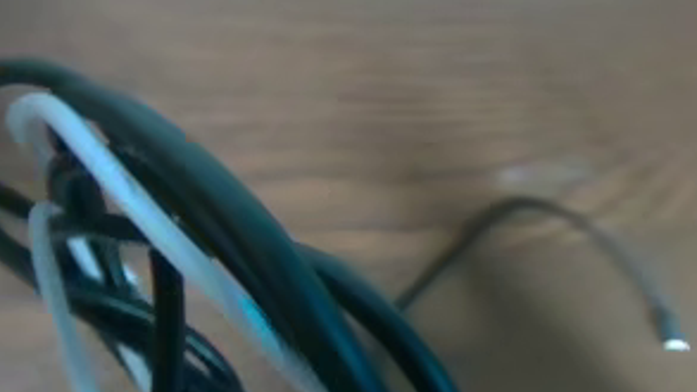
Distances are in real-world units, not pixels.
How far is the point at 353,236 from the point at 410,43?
0.402 feet

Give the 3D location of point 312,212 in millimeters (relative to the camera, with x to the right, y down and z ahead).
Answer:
(-15, 8, 372)

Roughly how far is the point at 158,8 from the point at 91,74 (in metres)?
0.045

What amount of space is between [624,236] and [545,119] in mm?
101

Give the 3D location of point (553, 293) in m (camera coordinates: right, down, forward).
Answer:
(0.124, 0.059, 0.453)

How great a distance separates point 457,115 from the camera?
446mm

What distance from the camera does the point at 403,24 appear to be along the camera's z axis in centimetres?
43.9

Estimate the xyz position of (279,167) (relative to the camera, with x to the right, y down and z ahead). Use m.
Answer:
(-0.029, -0.012, 0.369)

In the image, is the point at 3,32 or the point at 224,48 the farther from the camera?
the point at 224,48

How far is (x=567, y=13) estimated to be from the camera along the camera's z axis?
1.759 ft

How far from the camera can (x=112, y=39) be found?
34.1 cm

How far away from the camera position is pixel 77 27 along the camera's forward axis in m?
0.333

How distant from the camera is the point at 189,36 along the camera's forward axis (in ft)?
1.184

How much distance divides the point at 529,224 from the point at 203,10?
21.5 cm

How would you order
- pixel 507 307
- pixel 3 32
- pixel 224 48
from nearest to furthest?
pixel 3 32 → pixel 224 48 → pixel 507 307

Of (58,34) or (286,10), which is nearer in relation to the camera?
(58,34)

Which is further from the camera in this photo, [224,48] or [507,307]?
[507,307]

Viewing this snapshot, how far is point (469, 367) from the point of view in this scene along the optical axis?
0.400m

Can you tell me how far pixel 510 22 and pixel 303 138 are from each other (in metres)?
0.190

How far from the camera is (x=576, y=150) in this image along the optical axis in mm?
503

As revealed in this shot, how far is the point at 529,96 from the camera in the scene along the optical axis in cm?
48.7

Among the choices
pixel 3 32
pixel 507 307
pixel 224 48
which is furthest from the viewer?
pixel 507 307

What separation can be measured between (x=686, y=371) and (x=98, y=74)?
1.373 ft
